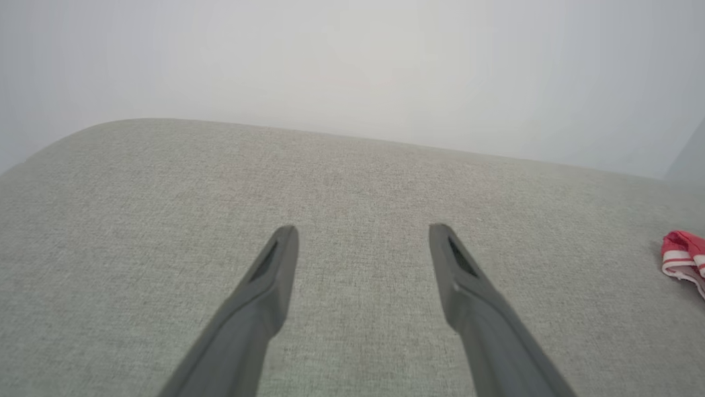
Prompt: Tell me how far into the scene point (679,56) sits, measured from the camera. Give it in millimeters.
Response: 494 millimeters.

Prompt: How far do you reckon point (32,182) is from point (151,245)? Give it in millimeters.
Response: 173 millimeters.

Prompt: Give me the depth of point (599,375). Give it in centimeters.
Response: 18.3 centimeters.

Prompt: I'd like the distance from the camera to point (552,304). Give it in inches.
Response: 8.6 inches.

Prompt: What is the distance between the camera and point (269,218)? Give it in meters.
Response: 0.270 meters.

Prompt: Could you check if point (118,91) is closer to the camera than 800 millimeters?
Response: Yep.

